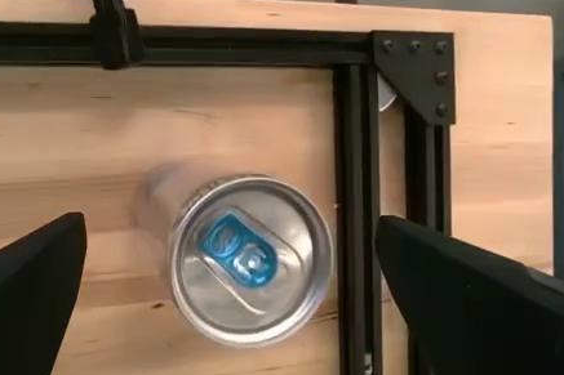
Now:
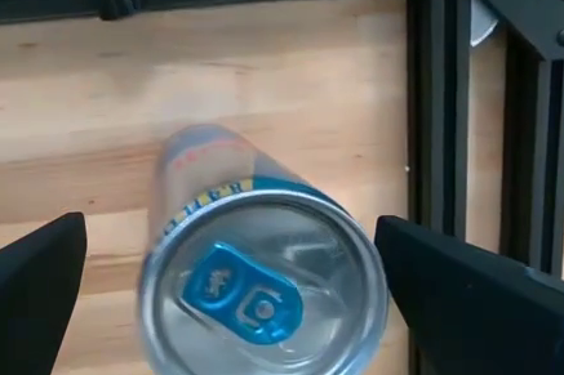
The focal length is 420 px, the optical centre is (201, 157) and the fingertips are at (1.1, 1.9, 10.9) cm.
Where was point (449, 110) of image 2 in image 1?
[365, 158]
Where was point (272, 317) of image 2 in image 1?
[258, 268]
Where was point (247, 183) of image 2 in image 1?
[246, 174]
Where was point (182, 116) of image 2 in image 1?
[158, 153]
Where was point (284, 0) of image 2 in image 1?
[243, 67]
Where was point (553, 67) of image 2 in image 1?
[435, 131]
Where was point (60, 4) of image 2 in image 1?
[68, 53]
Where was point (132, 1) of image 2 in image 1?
[130, 56]
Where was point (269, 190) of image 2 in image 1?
[261, 177]
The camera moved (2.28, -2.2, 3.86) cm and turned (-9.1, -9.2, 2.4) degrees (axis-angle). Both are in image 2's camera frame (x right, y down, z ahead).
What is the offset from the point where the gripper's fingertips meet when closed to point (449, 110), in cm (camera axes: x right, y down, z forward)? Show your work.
Match in image 1: (365, 158)
Lens distortion: small
Corrected for the turn = (365, 158) rotated by (9.1, 9.2, -2.4) degrees = (450, 79)
Shift in y = 79 − 110 = -31 px
Pixels from centre = 79 − 157 = -78 px
Depth = (focal length × move down − pixels from centre × move ahead) / shift = (420 × (-2.2) − (-78) × 3.86) / (-31) = (-924 − (-301.08)) / (-31) = -622.92 / (-31) = 20.1 cm
Right of the camera = (x − centre x) × depth / focal length = (449 − 201) × 20.1 / 420 = 11.9 cm
Down from the camera = (y − centre y) × depth / focal length = (110 − 157) × 20.1 / 420 = -2.2 cm
From the fingertips = (right, down, depth) − fingertips = (11.9, -2.2, 20.1) − (1.1, 1.9, 10.9) = (10.8, -4.1, 9.2) cm
Between the fingers? no
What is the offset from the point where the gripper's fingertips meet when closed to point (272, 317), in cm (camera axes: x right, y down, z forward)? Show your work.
Match in image 1: (258, 268)
Lens distortion: small
Corrected for the turn = (258, 268) rotated by (9.1, 9.2, -2.4) degrees = (330, 198)
Shift in y = 198 − 317 = -119 px
Pixels from centre = 198 − 157 = 41 px
Depth = (focal length × move down − pixels from centre × move ahead) / shift = (420 × (-2.2) − 41 × 3.86) / (-119) = (-924 − 158.26) / (-119) = -1082.26 / (-119) = 9.1 cm
Right of the camera = (x − centre x) × depth / focal length = (272 − 201) × 9.1 / 420 = 1.5 cm
Down from the camera = (y − centre y) × depth / focal length = (317 − 157) × 9.1 / 420 = 3.5 cm
From the fingertips = (right, down, depth) − fingertips = (1.5, 3.5, 9.1) − (1.1, 1.9, 10.9) = (0.4, 1.6, -1.8) cm
Between the fingers? yes
